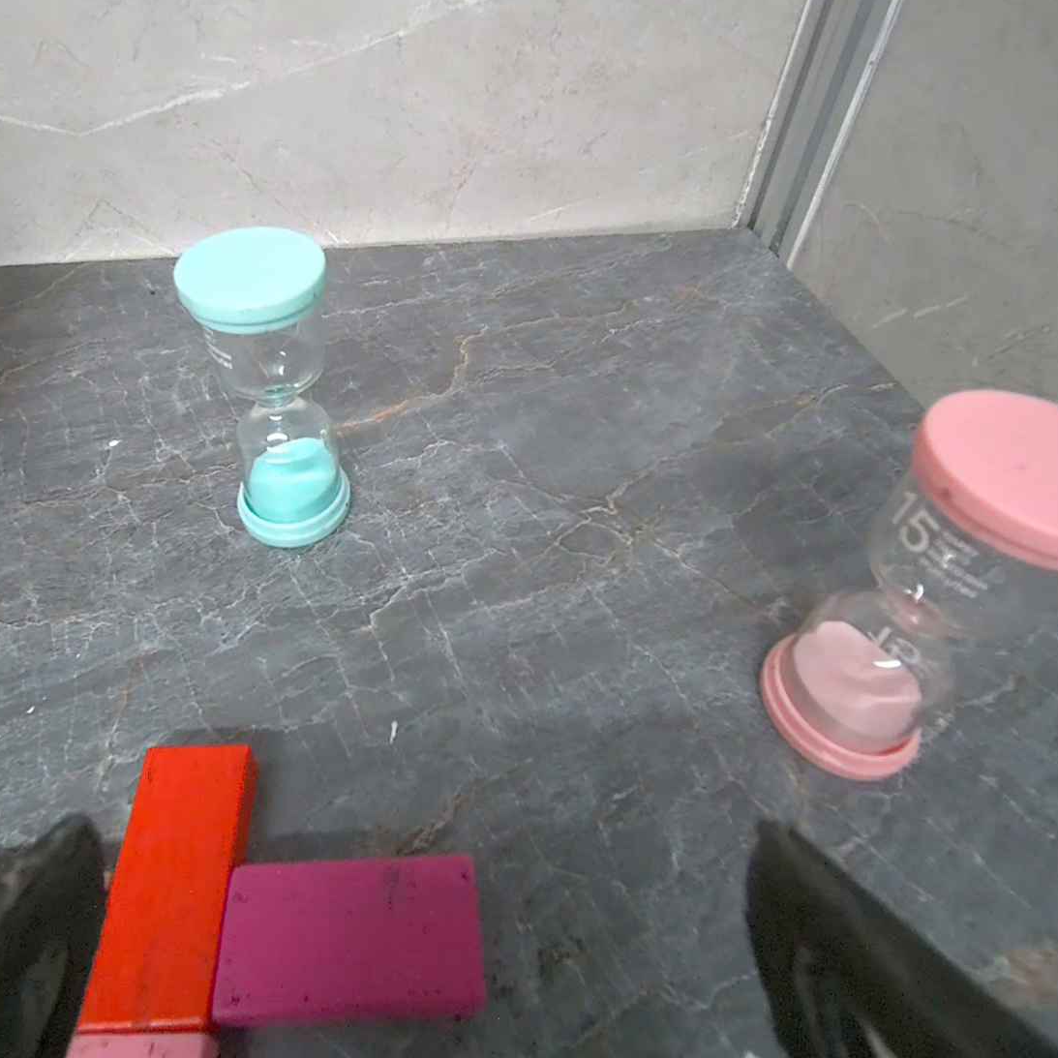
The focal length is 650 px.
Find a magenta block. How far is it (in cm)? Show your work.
Location: (348, 937)
Endpoints: (220, 947), (481, 935)
Size in the image = √((481 − 220)² + (947 − 935)²) = 261 px
True size ≈ 6.0 cm
Depth = focal length × true size ÷ size in the image = 650 × 6.0 ÷ 261 = 14.9 cm
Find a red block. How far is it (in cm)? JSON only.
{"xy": [178, 883], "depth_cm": 15.7}
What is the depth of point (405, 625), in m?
0.22
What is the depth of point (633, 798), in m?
0.19
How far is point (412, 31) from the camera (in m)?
0.37
